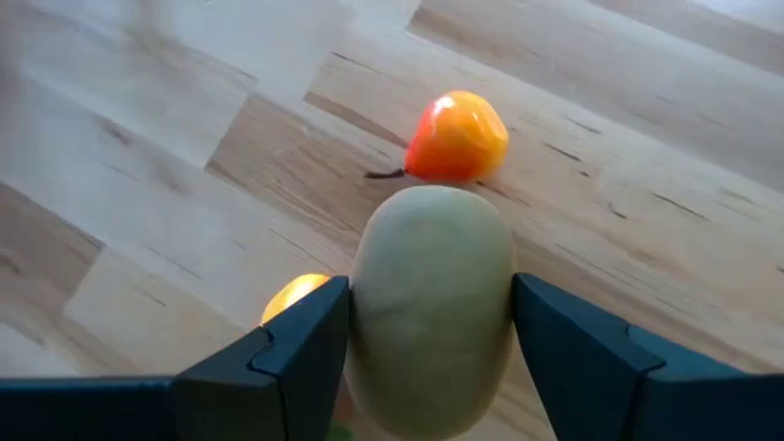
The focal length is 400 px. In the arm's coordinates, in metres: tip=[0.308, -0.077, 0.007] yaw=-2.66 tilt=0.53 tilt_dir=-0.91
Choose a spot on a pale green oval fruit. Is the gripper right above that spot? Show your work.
Pale green oval fruit: at (434, 261)
Where the gripper would land: (438, 286)
Error right in the picture ~ -0.001 m
Error up in the picture ~ 0.007 m
Picture right, in the arm's axes = (cos(yaw), sin(yaw)) = (cos(-2.66), sin(-2.66)) = (-0.886, -0.463)
Picture up, in the arm's axes = (-sin(yaw), cos(yaw)) = (0.463, -0.886)
Move = error right * picture right + error up * picture up = -0.001 * (-0.886, -0.463) + 0.007 * (0.463, -0.886) = (0.004, -0.006) m
Target = tip + move = (0.308, -0.077) + (0.004, -0.006) = (0.312, -0.083) m
Distance to move = sqrt(0.004**2 + (-0.006)**2) = 0.007 m
Lined up (within 0.02 m)? 0.007 < 0.02, so yes
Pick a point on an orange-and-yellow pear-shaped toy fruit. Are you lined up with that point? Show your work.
Orange-and-yellow pear-shaped toy fruit: at (458, 145)
Where the gripper would land: (438, 286)
Error right in the picture ~ 0.007 m
Error up in the picture ~ 0.043 m
Picture right, in the arm's axes = (cos(yaw), sin(yaw)) = (cos(-2.66), sin(-2.66)) = (-0.886, -0.463)
Picture up, in the arm's axes = (-sin(yaw), cos(yaw)) = (0.463, -0.886)
Move = error right * picture right + error up * picture up = 0.007 * (-0.886, -0.463) + 0.043 * (0.463, -0.886) = (0.014, -0.041) m
Target = tip + move = (0.308, -0.077) + (0.014, -0.041) = (0.322, -0.118) m
Distance to move = sqrt(0.014**2 + (-0.041)**2) = 0.043 m
Lined up (within 0.02 m)? 0.043 >= 0.02, so no
